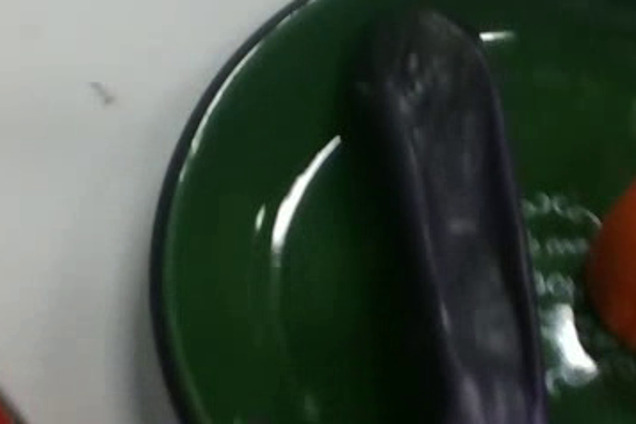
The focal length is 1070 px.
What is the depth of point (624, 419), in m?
0.30
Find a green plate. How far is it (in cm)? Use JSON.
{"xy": [620, 43], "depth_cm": 34.3}
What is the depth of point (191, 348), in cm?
29.1
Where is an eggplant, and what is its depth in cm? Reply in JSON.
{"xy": [433, 114], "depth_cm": 30.7}
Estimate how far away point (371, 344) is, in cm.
31.3
